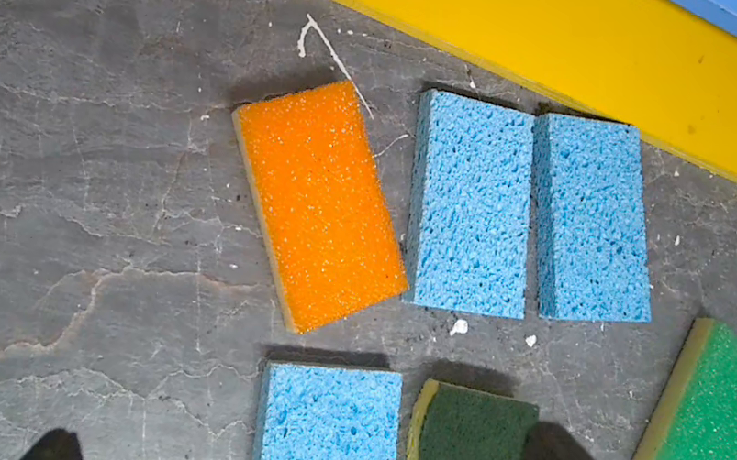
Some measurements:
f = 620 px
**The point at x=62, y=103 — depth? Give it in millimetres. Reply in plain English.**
In camera coordinates, the point at x=62, y=103 has a depth of 292 millimetres.

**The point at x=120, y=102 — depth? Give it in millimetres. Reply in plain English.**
In camera coordinates, the point at x=120, y=102 has a depth of 305 millimetres.

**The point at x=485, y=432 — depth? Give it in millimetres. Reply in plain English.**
In camera coordinates, the point at x=485, y=432 has a depth of 365 millimetres.

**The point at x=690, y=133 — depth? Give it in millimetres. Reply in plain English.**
In camera coordinates, the point at x=690, y=133 has a depth of 466 millimetres.

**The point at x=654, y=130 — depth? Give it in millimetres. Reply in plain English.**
In camera coordinates, the point at x=654, y=130 has a depth of 452 millimetres.

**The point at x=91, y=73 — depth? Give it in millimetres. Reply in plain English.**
In camera coordinates, the point at x=91, y=73 has a depth of 298 millimetres.

